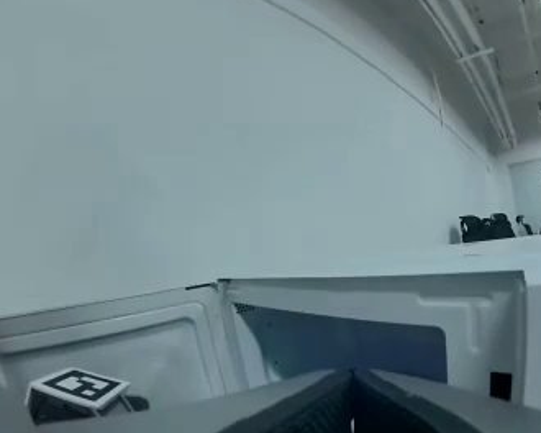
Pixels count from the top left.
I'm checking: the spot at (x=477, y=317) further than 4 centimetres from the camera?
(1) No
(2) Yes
(2)
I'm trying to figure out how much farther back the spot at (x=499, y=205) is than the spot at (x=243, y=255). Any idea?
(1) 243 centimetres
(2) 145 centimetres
(1)
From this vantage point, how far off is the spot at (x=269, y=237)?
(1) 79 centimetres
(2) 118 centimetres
(1)
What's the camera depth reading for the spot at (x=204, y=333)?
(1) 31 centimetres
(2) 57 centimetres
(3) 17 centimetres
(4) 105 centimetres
(1)
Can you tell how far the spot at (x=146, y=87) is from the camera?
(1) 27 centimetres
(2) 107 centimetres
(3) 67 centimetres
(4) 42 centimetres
(3)
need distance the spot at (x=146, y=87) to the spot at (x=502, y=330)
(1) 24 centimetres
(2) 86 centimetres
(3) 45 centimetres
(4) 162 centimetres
(2)
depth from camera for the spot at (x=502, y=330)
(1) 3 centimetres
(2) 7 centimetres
(2)
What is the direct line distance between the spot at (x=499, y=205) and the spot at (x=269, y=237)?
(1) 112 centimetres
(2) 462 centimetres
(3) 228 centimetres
(2)
